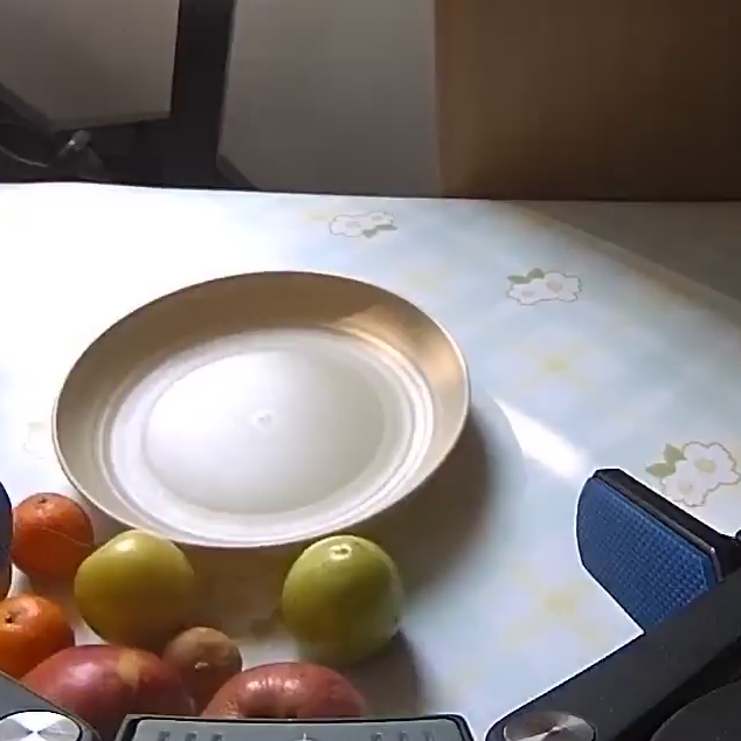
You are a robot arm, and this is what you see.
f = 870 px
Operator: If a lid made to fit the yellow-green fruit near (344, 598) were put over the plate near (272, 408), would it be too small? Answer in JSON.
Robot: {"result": "yes"}
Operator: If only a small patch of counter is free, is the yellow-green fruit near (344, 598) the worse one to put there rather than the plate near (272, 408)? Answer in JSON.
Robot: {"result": "no"}
